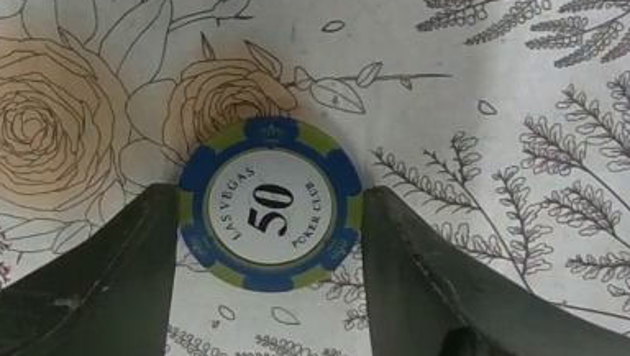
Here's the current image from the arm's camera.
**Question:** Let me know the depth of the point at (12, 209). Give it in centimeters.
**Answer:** ~15.2 centimetres

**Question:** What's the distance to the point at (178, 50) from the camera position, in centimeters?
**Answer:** ~14.1 centimetres

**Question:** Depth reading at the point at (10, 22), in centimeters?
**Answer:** ~13.7 centimetres

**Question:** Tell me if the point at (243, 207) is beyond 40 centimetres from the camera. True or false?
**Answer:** False

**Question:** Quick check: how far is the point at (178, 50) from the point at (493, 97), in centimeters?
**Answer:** ~6.5 centimetres

